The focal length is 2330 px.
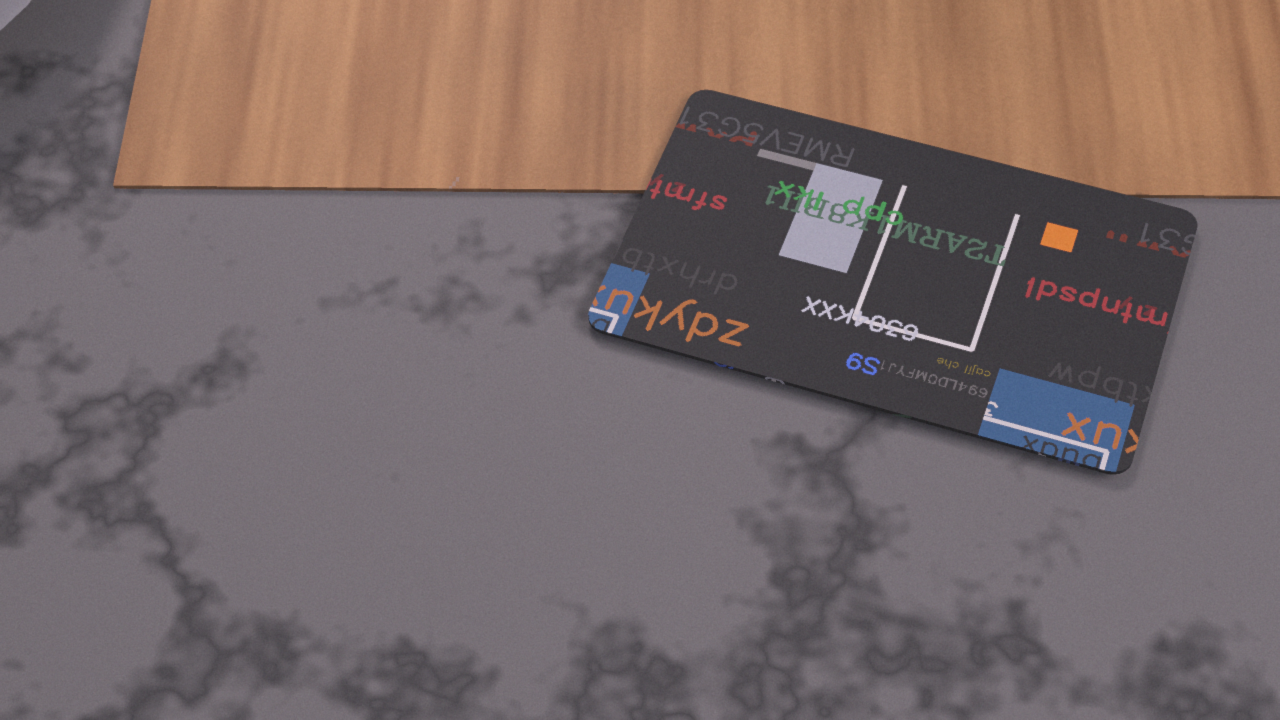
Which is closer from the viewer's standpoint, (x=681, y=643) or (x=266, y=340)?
(x=681, y=643)

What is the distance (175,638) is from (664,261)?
0.097m

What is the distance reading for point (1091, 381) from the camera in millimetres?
354

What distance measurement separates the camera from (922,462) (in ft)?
1.139

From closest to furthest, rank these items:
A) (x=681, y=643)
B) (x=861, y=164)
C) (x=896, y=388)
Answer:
(x=681, y=643) < (x=896, y=388) < (x=861, y=164)

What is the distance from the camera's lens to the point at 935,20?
0.402m

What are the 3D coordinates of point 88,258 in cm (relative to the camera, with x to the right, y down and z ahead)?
(-8.8, -1.6, 37.2)

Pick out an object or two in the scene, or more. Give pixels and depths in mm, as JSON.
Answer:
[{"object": "card", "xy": [902, 278], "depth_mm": 366}]

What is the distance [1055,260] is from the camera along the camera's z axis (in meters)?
0.368

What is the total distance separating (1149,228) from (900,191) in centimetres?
4.0

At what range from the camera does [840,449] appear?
34.9 cm

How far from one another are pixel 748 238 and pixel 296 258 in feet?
0.237

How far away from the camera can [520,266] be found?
370 mm

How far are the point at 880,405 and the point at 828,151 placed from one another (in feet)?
0.170

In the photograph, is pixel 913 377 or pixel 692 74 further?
pixel 692 74

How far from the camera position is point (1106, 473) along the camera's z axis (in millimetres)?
344

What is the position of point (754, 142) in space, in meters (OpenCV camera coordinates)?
(0.019, -0.036, 0.384)

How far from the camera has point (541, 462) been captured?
348 mm
